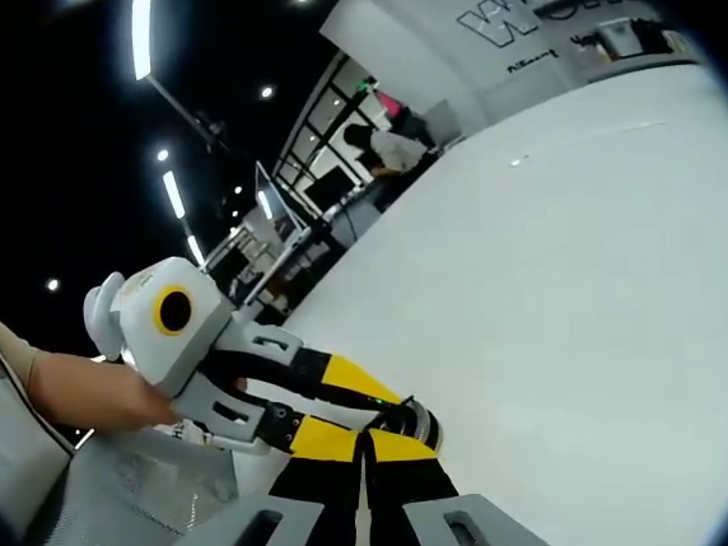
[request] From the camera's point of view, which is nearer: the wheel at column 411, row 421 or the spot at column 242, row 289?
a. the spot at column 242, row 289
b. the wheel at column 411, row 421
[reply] b
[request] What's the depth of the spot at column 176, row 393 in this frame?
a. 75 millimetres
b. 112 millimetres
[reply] b
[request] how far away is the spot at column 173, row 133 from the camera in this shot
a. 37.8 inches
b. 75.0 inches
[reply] b
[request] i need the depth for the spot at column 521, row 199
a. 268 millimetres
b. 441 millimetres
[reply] a
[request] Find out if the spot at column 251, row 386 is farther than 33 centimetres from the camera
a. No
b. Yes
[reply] b
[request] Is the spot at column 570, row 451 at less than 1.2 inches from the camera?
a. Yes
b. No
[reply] b
